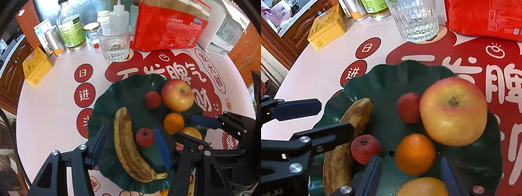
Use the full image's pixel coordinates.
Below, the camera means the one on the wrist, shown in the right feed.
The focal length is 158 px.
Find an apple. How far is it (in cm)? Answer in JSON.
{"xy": [453, 110], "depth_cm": 12.5}
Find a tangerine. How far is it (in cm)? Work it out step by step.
Pixel: (415, 154)
Edge pixels: (404, 172), (427, 137)
Size in pixels = √((427 − 404)² + (172 − 137)²) = 42 px
Real size ≈ 3.9 cm
Distance = focal length × real size ÷ size in pixels = 158 × 3.9 ÷ 42 = 14.7 cm
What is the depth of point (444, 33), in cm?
25.5
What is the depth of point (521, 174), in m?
0.14
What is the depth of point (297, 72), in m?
0.35
